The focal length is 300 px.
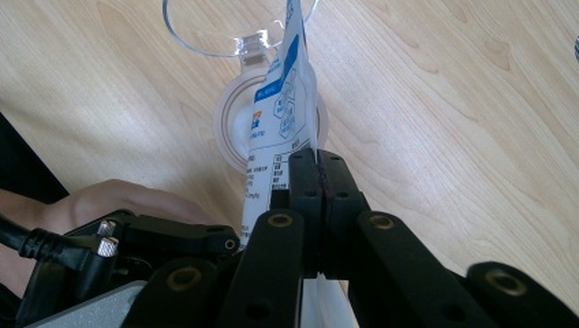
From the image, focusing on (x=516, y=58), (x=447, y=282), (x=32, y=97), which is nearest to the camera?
(x=447, y=282)

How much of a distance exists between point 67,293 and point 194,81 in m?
0.230

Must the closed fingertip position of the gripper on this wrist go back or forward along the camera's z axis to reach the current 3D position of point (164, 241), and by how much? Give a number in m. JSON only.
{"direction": "forward", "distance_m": 0.030}

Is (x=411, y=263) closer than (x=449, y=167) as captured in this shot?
Yes

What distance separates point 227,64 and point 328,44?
0.103 metres

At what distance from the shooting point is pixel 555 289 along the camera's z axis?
12.19 inches

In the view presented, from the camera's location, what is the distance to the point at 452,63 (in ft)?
1.000

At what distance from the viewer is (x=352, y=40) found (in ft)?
0.984

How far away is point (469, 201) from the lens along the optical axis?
30.5cm

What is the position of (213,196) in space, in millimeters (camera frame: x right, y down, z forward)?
(-74, 32, 293)

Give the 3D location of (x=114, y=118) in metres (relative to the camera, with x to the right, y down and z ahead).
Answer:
(-0.171, -0.045, 0.289)

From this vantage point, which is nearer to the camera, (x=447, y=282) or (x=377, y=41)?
(x=447, y=282)

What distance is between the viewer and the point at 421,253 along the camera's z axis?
0.062m

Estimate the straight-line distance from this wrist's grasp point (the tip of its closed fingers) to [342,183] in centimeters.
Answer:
2.5

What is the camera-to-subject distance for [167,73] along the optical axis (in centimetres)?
29.1

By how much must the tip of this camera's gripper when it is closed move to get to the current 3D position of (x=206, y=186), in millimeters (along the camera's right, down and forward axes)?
(-90, 16, 180)

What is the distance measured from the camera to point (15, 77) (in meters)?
0.285

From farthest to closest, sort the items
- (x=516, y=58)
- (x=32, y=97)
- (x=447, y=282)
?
(x=516, y=58) → (x=32, y=97) → (x=447, y=282)

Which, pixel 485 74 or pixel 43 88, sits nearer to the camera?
pixel 43 88

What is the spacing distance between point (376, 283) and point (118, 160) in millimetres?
293

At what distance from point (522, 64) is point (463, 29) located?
0.239 feet

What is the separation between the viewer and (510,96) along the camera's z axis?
1.009ft

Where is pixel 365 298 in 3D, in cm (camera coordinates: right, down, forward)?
(1.8, 3.2, 7.0)

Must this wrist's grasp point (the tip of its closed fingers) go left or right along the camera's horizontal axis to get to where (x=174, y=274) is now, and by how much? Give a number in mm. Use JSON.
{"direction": "left", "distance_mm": 31}

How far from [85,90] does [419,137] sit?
336 mm

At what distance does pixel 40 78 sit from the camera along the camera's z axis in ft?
0.937

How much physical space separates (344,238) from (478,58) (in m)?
0.316
